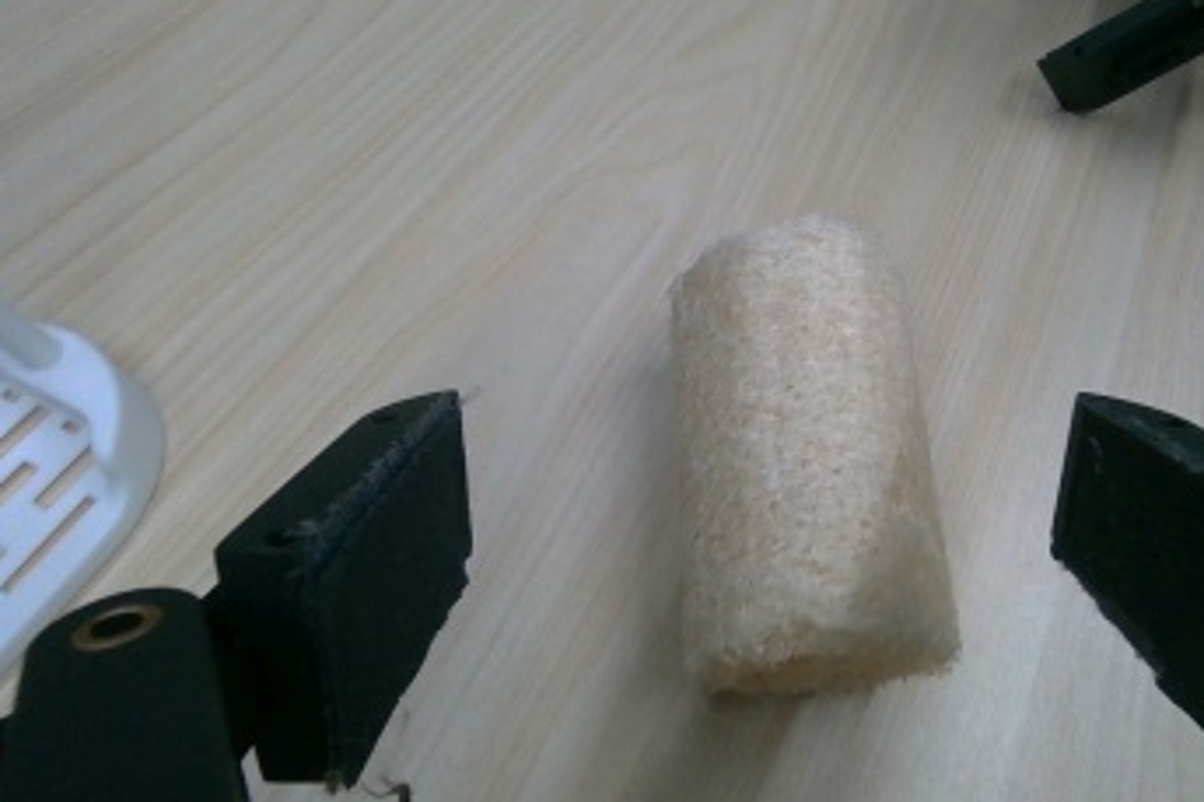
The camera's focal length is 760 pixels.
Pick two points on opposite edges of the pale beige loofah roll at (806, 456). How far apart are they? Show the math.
Physical size: about 4.4 cm
Opposite edges: (683, 477), (925, 437)
Size in pixels = sqrt((925 - 683)^2 + (477 - 437)^2) = 245 px
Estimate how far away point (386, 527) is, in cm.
7.5
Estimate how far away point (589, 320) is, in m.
0.193
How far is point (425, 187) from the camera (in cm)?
21.2
